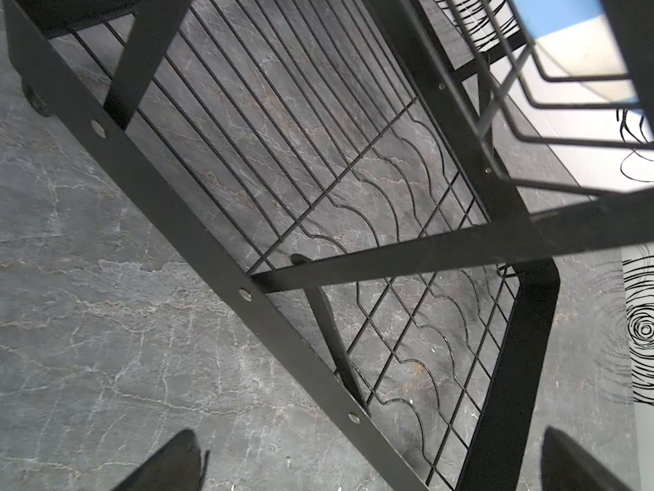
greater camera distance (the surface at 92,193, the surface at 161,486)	The surface at 92,193
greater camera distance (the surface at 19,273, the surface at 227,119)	The surface at 227,119
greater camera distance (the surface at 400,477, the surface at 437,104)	The surface at 437,104
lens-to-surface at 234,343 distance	248mm
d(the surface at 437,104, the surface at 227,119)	211mm
